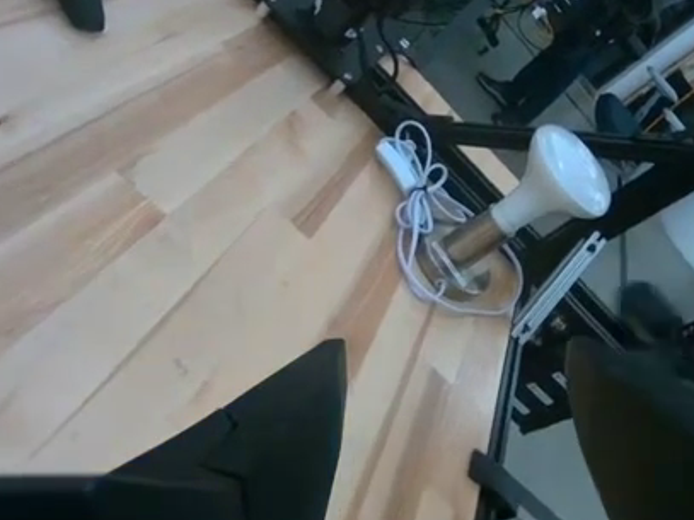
### Find which of the spot at (x=422, y=173) and the spot at (x=87, y=253) lies farther from the camera.
Options: the spot at (x=87, y=253) | the spot at (x=422, y=173)
the spot at (x=422, y=173)

### Depth-wise, the spot at (x=641, y=138) or the spot at (x=439, y=50): which comes first?
Options: the spot at (x=641, y=138) | the spot at (x=439, y=50)
the spot at (x=641, y=138)

### What depth would a depth sensor at the camera report for the spot at (x=352, y=292)?
Options: 77.0 centimeters | 46.7 centimeters
46.7 centimeters

### Camera distance of the spot at (x=207, y=111)?
Options: 97.2 centimeters | 67.5 centimeters | 46.9 centimeters | 140.1 centimeters
46.9 centimeters

